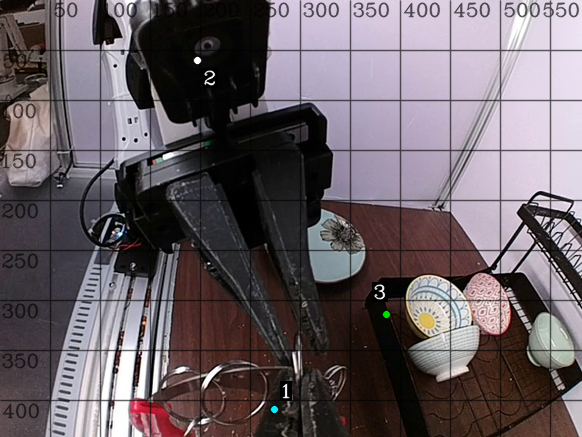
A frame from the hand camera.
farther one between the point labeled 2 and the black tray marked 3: the black tray marked 3
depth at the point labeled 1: 67 millimeters
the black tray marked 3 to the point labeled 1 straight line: 382 millimeters
